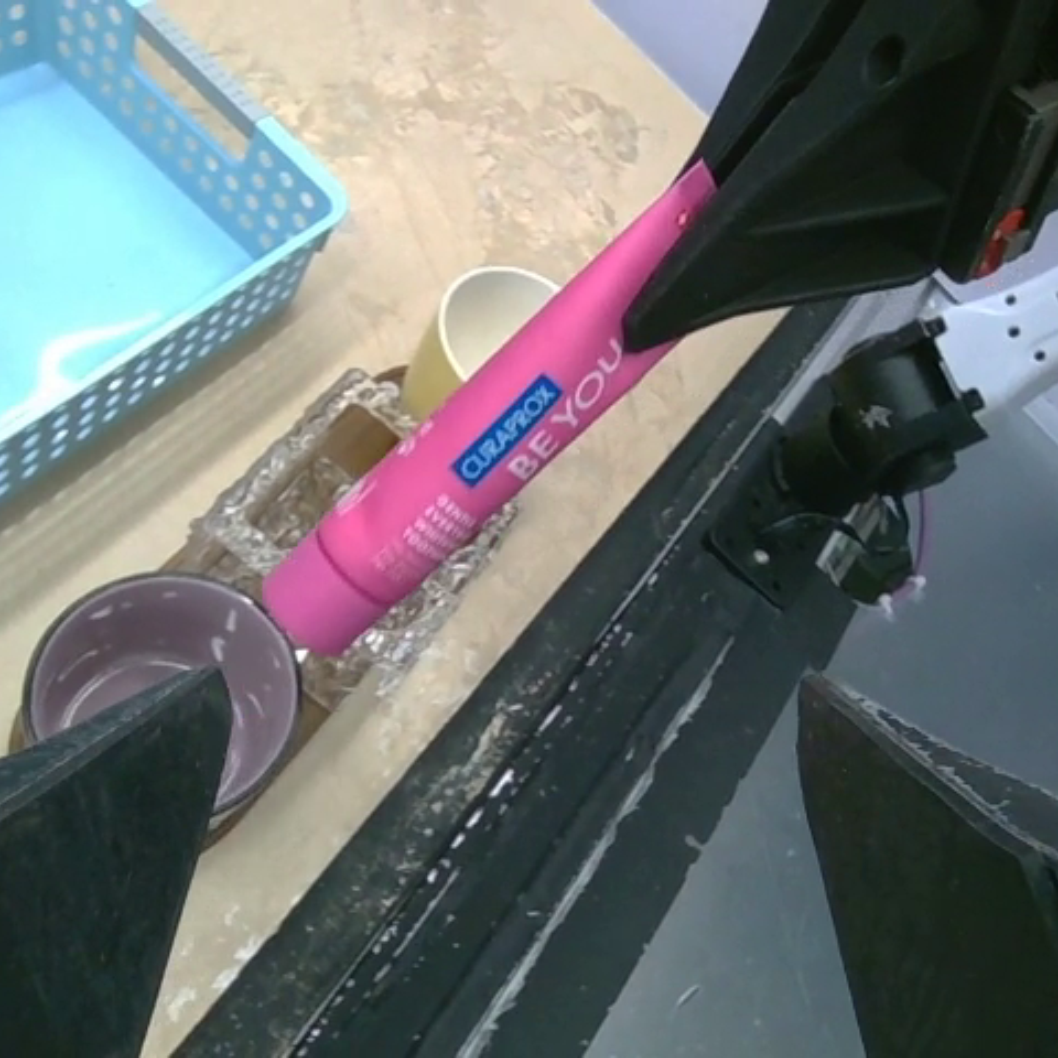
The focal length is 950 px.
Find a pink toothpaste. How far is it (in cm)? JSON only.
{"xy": [560, 373], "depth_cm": 22.2}
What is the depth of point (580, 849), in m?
0.482
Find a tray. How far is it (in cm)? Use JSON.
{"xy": [3, 192], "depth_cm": 48.3}
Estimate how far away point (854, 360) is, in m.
0.552
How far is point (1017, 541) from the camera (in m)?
0.731
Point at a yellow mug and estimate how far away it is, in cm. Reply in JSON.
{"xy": [494, 296], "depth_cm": 44.4}
